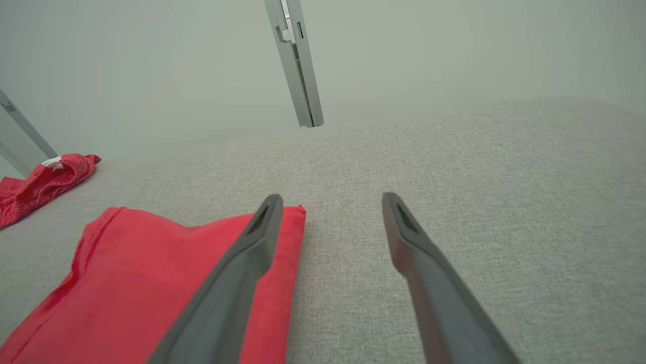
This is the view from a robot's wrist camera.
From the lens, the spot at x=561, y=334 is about 14.0 centimeters away.
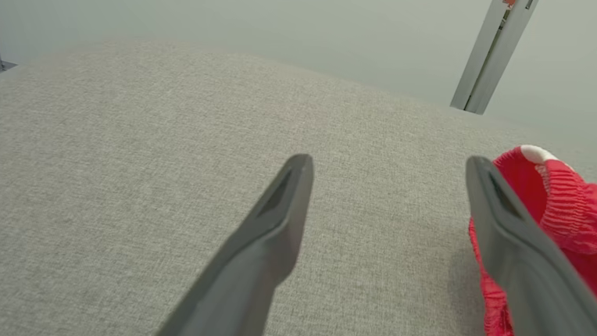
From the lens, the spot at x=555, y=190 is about 16.9 centimeters away.
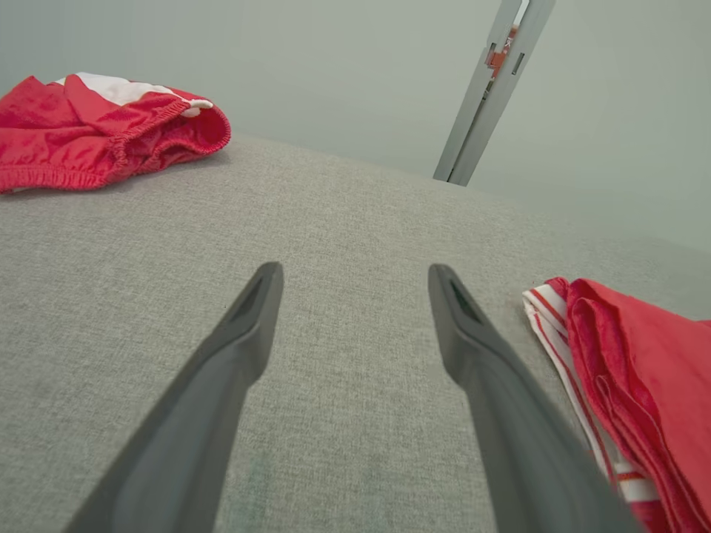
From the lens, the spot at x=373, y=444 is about 16.9 centimeters away.
